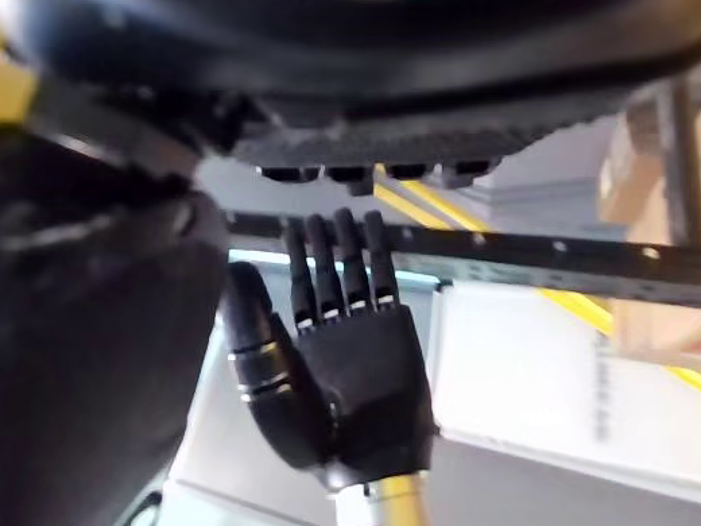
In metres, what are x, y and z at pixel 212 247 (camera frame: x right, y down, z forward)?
(-0.025, -0.003, 0.074)

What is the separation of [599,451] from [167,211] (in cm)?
140.3

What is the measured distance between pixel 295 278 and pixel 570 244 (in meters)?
0.210

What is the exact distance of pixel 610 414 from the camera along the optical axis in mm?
1171

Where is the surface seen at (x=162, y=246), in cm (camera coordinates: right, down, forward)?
(-2.9, -0.2, 6.1)

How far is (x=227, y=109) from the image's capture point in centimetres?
6.1

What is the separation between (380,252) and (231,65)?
0.262 meters

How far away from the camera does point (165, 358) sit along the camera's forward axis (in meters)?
0.061

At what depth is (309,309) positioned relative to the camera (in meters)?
0.291

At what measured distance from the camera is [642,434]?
113.0cm

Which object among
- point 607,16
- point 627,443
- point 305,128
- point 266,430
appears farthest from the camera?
point 627,443

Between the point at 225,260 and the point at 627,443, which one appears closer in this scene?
the point at 225,260

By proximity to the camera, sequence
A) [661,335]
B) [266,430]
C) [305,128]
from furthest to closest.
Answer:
[661,335], [266,430], [305,128]

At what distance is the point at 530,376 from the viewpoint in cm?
126.1

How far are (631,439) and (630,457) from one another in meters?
0.048

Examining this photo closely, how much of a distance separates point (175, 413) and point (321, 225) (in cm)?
26.5

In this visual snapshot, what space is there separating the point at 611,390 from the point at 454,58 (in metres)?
1.405

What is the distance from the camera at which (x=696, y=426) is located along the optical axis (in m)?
1.092

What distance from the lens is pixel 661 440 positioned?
1.111m

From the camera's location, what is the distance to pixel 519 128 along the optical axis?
0.064 meters

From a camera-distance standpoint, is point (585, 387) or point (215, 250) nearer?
point (215, 250)

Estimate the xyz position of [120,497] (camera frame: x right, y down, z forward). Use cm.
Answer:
(-3.4, 3.5, 6.1)

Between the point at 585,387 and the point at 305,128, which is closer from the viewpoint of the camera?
the point at 305,128
